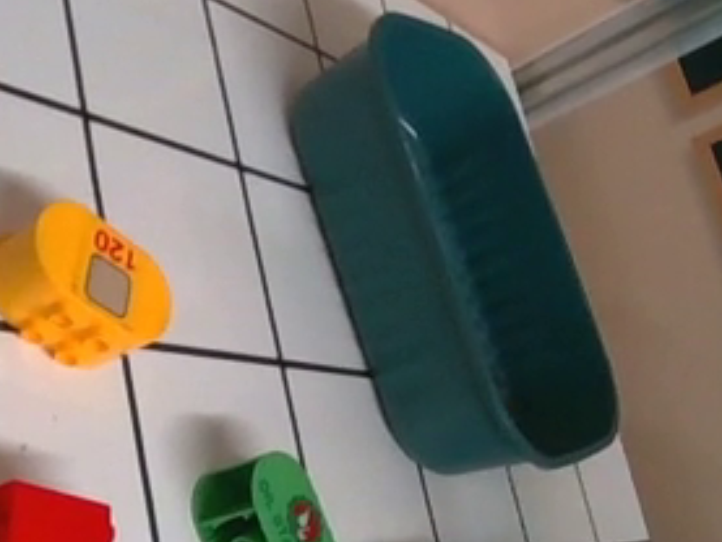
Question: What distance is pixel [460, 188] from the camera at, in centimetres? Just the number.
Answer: 65.5

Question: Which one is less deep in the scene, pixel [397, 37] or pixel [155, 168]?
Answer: pixel [155, 168]

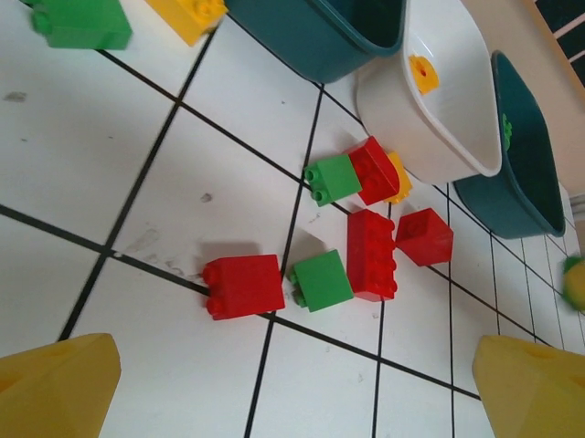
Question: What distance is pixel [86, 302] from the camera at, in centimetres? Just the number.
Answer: 15.7

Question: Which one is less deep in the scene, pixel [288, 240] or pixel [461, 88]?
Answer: pixel [288, 240]

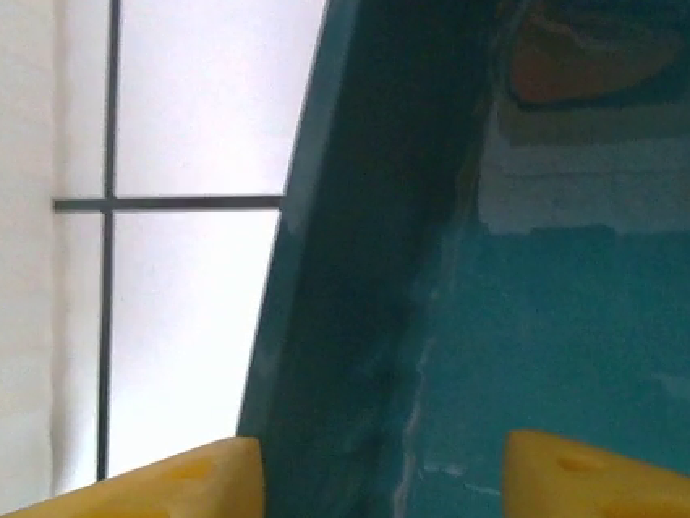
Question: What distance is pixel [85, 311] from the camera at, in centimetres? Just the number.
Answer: 18.8

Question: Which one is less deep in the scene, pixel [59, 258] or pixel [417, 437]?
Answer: pixel [417, 437]

